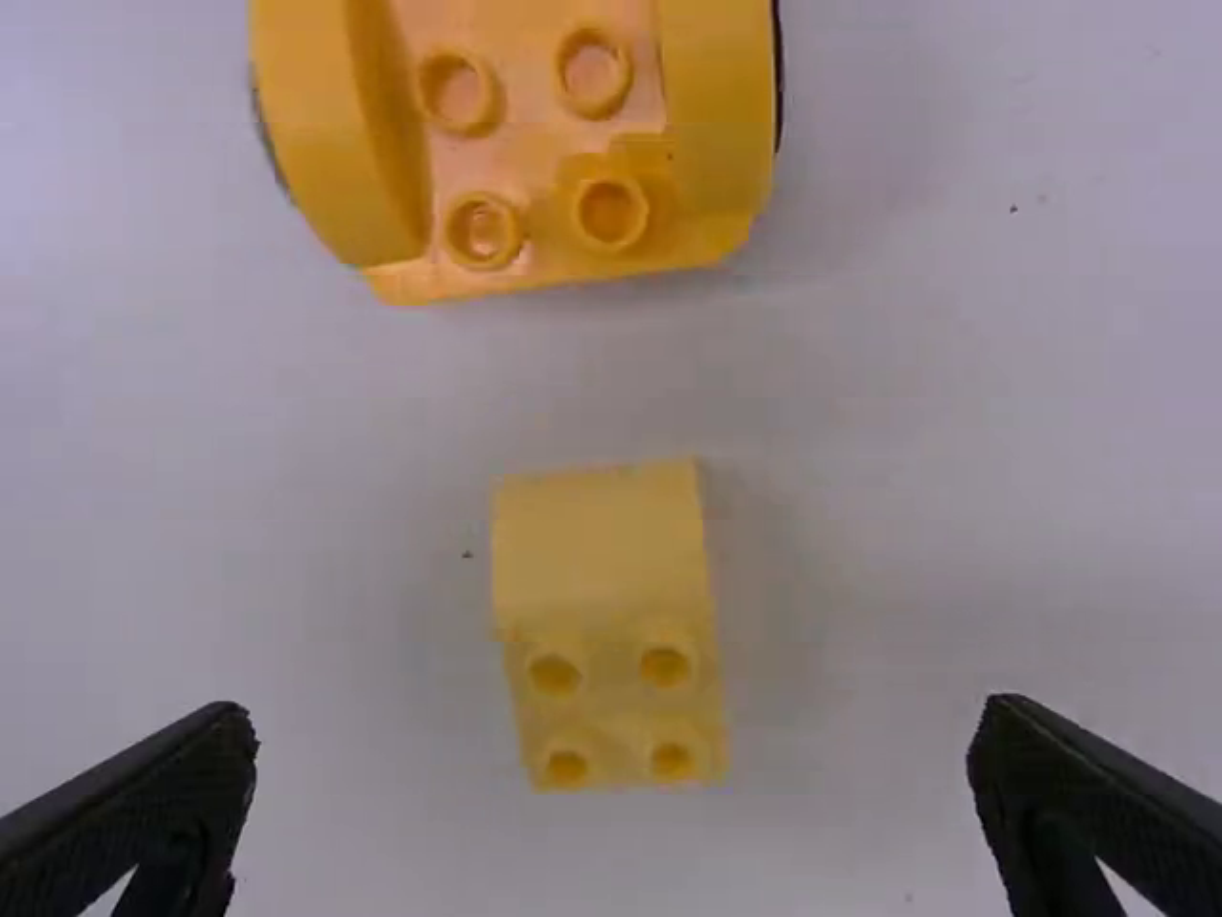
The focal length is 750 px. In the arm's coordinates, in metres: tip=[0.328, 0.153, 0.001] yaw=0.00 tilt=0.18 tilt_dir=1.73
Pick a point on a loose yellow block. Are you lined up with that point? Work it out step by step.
Loose yellow block: at (606, 619)
Spot straight below the gripper: (621, 674)
Offset right in the image ≈ -0.002 m
Offset up in the image ≈ 0.009 m
Image right, in the arm's axes = (cos(yaw), sin(yaw)) = (cos(0.00), sin(0.00)) = (1.000, 0.000)
Image up, in the arm's axes = (-sin(yaw), cos(yaw)) = (0.000, 1.000)
Move = offset right * image right + offset up * image up = -0.002 * (1.000, 0.000) + 0.009 * (0.000, 1.000) = (-0.002, 0.009) m
Target = tip + move = (0.328, 0.153) + (-0.002, 0.009) = (0.326, 0.162) m
Length of the move = sqrt((-0.002)^2 + 0.009^2) = 0.009 m
Lined up (within 0.02 m)? 0.009 < 0.02, so yes
